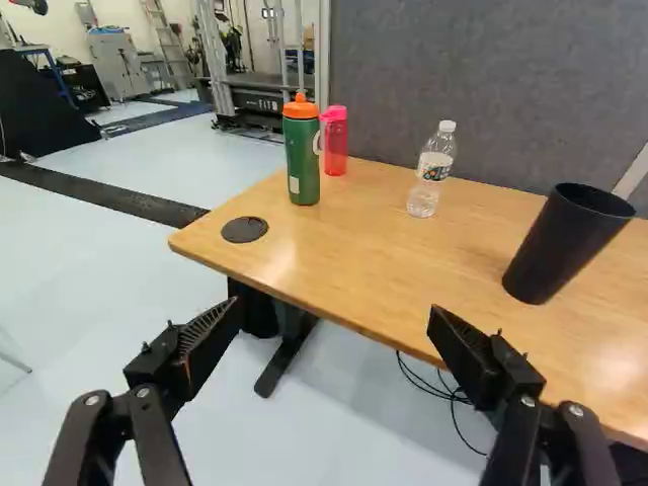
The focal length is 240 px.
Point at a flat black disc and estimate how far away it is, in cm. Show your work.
Location: (243, 230)
Edge pixels: (220, 233), (267, 225)
Size in pixels = √((267 − 220)² + (233 − 225)²) = 48 px
Actual size ≈ 9.4 cm
Distance = focal length × actual size ÷ size in pixels = 240 × 9.4 ÷ 48 = 47.0 cm
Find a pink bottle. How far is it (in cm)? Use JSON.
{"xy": [336, 145], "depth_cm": 65.4}
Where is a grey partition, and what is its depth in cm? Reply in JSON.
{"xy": [466, 87], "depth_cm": 61.7}
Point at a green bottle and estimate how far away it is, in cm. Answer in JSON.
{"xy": [304, 162], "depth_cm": 50.3}
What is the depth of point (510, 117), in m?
0.61
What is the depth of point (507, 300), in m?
0.38
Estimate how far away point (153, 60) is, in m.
5.10
